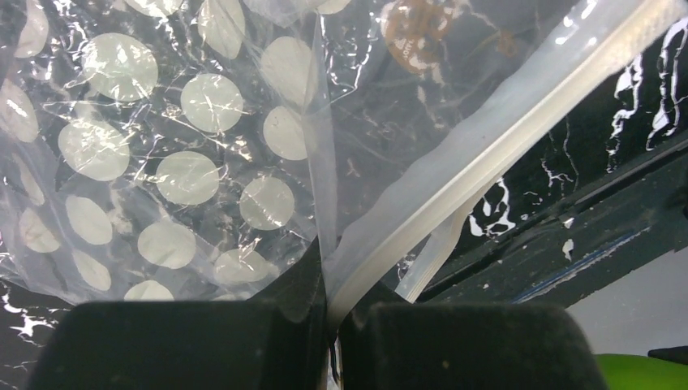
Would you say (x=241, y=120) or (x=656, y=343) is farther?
(x=656, y=343)

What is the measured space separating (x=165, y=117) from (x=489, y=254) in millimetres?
289

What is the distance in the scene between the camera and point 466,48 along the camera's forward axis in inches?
9.06

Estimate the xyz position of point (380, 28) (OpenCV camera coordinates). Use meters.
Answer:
(0.027, -0.106, 0.217)

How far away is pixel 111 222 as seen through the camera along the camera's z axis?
240 mm

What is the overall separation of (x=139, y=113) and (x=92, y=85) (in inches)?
1.13

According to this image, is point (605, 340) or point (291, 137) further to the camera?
point (605, 340)

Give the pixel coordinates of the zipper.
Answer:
(493, 158)

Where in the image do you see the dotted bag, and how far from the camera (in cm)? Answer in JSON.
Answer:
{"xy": [187, 179], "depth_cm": 23.5}

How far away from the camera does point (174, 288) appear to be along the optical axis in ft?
0.885

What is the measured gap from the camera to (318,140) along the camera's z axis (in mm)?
240

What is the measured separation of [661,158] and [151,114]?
1.380 feet

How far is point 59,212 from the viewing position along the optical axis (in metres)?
0.232

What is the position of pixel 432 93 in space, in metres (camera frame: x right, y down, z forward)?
(0.065, -0.072, 0.239)

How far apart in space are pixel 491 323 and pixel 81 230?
28.2 cm

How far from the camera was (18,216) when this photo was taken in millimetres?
225

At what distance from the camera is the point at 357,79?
0.227m

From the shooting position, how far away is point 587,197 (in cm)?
31.7

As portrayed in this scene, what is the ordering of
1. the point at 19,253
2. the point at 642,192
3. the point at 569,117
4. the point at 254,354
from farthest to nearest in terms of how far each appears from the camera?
the point at 642,192 → the point at 569,117 → the point at 19,253 → the point at 254,354
